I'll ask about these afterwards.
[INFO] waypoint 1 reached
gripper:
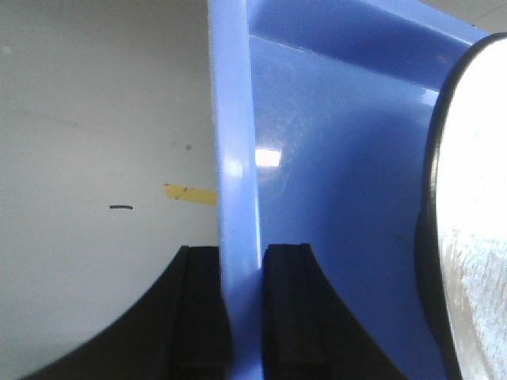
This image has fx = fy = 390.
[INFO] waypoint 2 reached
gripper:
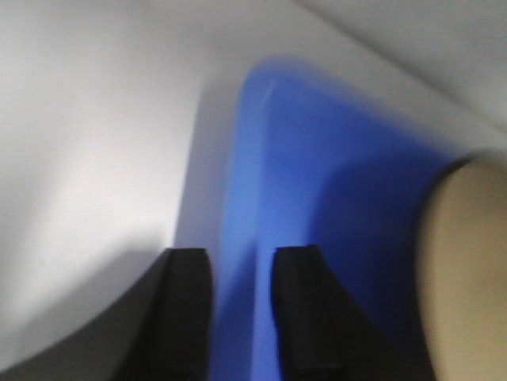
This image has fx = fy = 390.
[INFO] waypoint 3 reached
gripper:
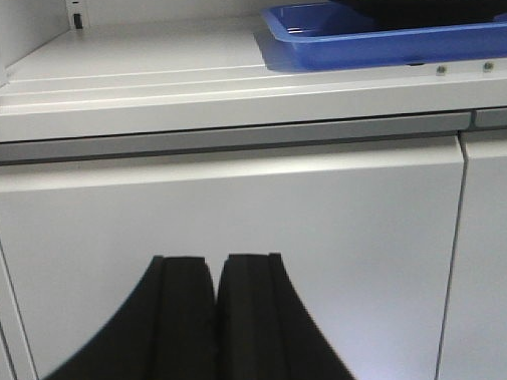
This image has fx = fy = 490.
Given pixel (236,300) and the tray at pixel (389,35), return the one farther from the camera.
The tray at pixel (389,35).

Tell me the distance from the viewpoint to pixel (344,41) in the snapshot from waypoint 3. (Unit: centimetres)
Around 43.0 centimetres.

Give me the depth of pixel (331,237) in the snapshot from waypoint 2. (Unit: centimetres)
Around 22.3 centimetres.

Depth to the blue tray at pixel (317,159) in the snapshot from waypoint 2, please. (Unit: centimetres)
Around 23.8 centimetres.

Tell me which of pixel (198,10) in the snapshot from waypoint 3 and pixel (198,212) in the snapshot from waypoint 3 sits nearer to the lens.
Pixel (198,212) in the snapshot from waypoint 3.

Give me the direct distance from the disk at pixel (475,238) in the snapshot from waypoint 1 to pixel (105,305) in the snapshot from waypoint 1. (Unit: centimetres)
Around 103.9 centimetres.

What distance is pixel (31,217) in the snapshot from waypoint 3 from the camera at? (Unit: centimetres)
Around 45.0 centimetres.

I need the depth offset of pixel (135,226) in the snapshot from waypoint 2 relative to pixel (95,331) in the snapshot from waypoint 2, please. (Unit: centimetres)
Around 10.7 centimetres.

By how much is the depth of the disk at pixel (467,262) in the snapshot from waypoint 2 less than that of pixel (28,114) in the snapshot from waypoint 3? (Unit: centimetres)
17.7 centimetres.

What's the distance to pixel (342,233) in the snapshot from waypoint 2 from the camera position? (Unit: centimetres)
Around 22.8 centimetres.

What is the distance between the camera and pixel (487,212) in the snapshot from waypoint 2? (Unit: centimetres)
Around 23.4 centimetres.

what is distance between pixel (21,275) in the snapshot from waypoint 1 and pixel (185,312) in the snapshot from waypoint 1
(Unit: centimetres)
Around 108.6 centimetres.

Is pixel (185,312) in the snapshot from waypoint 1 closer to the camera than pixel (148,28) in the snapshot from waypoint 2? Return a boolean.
True

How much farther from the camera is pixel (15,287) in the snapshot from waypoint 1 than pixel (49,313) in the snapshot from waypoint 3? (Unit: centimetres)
48.2 centimetres.

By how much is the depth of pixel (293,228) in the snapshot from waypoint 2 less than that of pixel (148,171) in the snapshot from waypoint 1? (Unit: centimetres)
94.4 centimetres.

